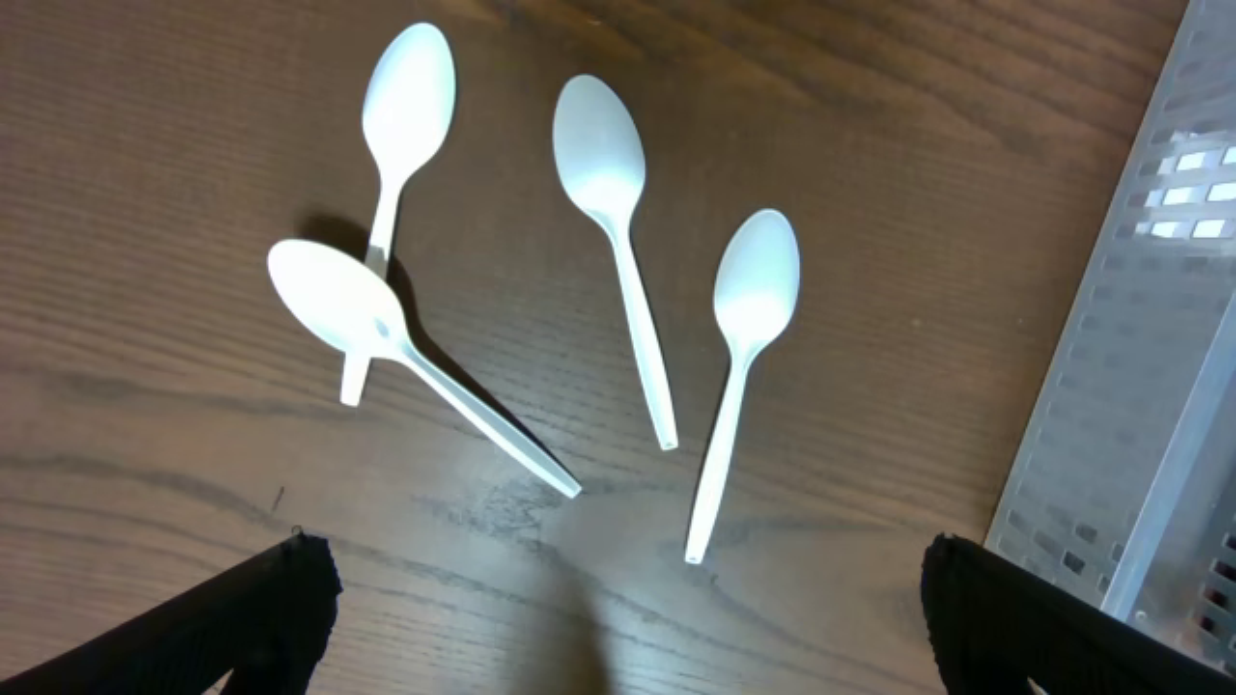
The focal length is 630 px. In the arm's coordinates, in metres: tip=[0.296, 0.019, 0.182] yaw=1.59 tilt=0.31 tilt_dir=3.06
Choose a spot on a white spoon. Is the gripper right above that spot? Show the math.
White spoon: pixel (599, 151)
Spot straight below the gripper: (606, 359)
Gap right in the image ≈ -0.004 m
Gap up in the image ≈ 0.090 m
Image right, in the arm's axes = (cos(yaw), sin(yaw)) = (cos(1.59), sin(1.59)) = (-0.019, 1.000)
Image up, in the arm's axes = (-sin(yaw), cos(yaw)) = (-1.000, -0.019)
Move = gap right × image right + gap up × image up = -0.004 × (-0.019, 1.000) + 0.090 × (-1.000, -0.019) = (-0.090, -0.006) m
Goal = tip + move = (0.296, 0.019) + (-0.090, -0.006) = (0.206, 0.013) m
Distance to move = √((-0.090)² + (-0.006)²) = 0.090 m
Lined up (within 0.02 m)? 0.090 ≥ 0.02, so no
